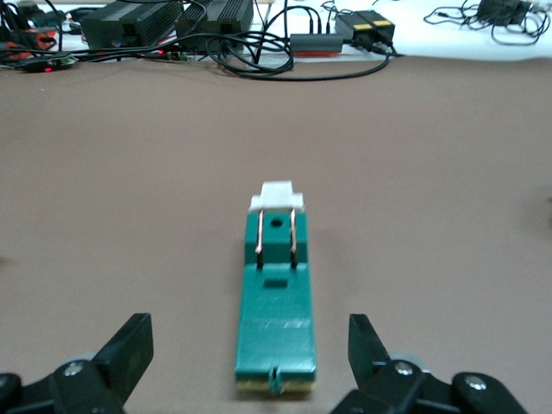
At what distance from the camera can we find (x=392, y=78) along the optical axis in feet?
1.68

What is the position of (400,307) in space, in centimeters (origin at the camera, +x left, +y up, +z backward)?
(-8.4, -6.7, -23.0)

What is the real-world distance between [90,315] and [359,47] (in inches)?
24.67

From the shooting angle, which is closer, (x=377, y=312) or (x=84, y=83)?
(x=377, y=312)

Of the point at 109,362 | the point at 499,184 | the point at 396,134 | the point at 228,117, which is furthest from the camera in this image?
the point at 228,117

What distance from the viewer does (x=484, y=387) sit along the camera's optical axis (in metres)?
0.09

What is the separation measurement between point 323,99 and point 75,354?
1.323 feet

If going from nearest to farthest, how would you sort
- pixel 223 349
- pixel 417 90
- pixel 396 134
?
pixel 223 349 → pixel 396 134 → pixel 417 90

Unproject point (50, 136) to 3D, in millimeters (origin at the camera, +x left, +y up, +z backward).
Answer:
(281, 91, -408)

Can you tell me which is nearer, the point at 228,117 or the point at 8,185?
the point at 8,185

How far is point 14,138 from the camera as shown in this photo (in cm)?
40.6

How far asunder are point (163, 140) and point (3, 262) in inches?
7.84

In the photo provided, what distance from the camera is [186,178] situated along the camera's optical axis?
34.0 cm

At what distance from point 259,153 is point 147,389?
24.9 cm

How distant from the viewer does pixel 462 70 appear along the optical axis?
53.2 centimetres

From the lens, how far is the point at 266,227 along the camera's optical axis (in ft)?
0.73

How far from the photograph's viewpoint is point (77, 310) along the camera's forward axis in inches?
9.21

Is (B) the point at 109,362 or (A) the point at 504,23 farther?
(A) the point at 504,23

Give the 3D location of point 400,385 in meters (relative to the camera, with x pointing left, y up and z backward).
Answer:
(-0.036, -0.052, -0.098)

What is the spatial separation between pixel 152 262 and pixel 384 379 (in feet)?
0.69

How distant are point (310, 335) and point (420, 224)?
0.16m

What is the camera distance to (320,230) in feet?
0.93

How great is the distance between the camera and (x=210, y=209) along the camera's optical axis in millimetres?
307
